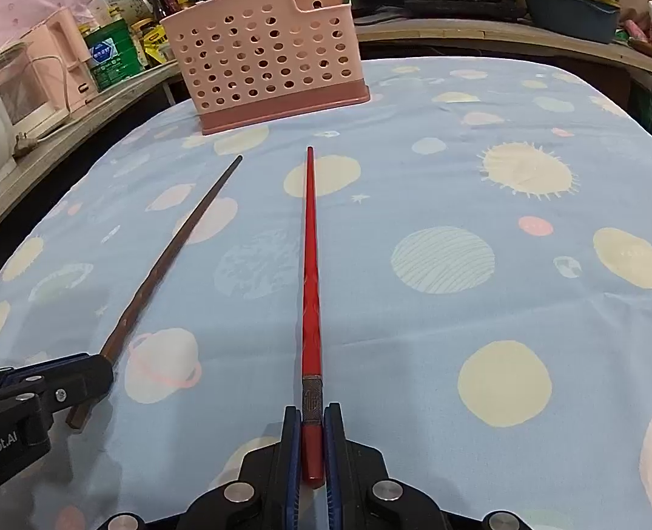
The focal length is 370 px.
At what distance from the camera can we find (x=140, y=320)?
183 mm

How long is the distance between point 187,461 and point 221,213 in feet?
0.536

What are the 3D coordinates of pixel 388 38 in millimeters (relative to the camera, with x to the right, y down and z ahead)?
(110, -405, 573)

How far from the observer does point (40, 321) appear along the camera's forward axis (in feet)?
0.691

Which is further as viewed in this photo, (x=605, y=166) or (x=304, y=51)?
(x=304, y=51)

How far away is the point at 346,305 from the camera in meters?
0.162

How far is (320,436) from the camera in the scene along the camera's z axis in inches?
4.35

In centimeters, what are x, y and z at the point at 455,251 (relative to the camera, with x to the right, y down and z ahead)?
(6.2, -0.8, 17.3)

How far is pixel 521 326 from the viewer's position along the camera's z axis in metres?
0.134

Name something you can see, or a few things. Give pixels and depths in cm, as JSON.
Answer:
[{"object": "red chopstick", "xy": [310, 283], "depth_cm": 17.0}, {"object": "pale pink appliance", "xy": [36, 76], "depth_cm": 50.9}]

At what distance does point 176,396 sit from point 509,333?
5.47 inches

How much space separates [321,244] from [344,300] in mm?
42

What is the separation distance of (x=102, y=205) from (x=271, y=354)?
10.87 inches

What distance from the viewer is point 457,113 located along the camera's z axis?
29.5 centimetres

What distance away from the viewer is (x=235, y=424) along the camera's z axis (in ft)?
0.423

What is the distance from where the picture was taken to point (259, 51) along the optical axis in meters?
0.328

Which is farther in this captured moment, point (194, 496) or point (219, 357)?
point (219, 357)

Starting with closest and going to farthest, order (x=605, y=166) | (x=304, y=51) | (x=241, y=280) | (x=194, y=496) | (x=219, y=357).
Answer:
(x=194, y=496), (x=219, y=357), (x=241, y=280), (x=605, y=166), (x=304, y=51)
